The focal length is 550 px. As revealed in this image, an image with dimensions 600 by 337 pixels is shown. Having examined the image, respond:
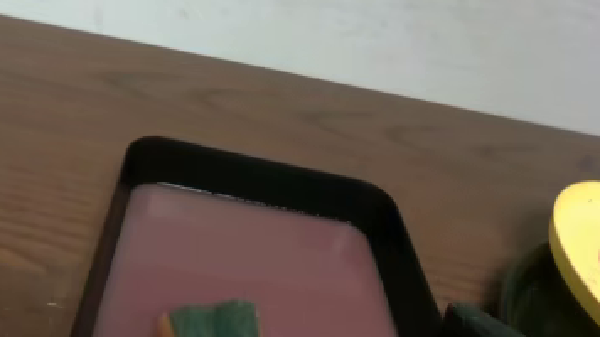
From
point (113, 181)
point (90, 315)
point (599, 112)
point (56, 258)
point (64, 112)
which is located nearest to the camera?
point (90, 315)

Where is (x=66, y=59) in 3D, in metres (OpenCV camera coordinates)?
(-0.224, -0.104, 0.496)

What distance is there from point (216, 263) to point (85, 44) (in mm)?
317

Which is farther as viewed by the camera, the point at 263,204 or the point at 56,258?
the point at 263,204

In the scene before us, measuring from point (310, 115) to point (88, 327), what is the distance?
1.116 ft

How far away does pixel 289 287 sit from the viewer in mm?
342

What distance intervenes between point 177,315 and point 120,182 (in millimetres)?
99

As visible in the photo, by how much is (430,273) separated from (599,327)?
4.53 inches

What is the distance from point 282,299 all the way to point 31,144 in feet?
0.700

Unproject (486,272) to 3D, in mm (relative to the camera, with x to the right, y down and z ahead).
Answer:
(134, 76, 433)

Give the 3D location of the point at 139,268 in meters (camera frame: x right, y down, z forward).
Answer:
(-0.094, 0.058, 0.311)

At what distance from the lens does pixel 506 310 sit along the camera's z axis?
0.388 meters

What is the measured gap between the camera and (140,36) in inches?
22.42

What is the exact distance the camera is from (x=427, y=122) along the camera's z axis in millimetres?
634

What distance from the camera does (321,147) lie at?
20.09 inches

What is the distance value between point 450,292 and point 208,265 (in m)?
0.172

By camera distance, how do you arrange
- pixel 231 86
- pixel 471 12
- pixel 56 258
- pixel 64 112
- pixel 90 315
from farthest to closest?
pixel 471 12 → pixel 231 86 → pixel 64 112 → pixel 56 258 → pixel 90 315

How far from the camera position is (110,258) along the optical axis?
1.010 feet

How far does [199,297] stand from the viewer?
31.1 cm

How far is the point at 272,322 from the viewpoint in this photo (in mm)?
315

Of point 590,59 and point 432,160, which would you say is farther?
point 590,59

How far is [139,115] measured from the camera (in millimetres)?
455

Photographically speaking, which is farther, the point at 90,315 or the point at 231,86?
the point at 231,86
